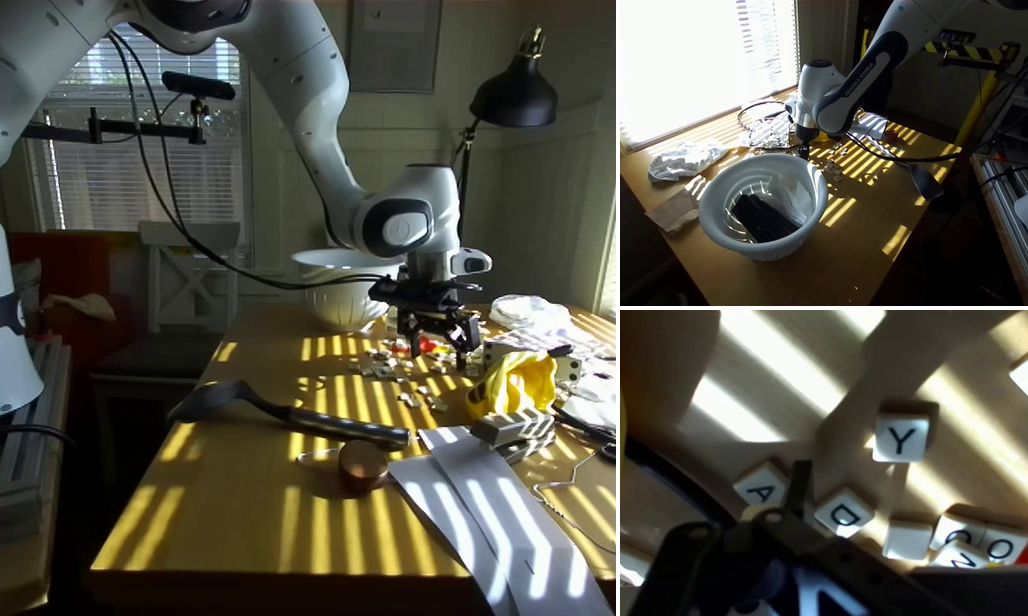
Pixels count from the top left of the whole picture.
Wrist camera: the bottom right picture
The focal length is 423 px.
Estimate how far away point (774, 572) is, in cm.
11.6
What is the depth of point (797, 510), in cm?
12.5
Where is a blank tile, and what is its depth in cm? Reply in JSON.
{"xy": [907, 540], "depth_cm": 17.8}
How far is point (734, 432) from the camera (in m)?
0.160
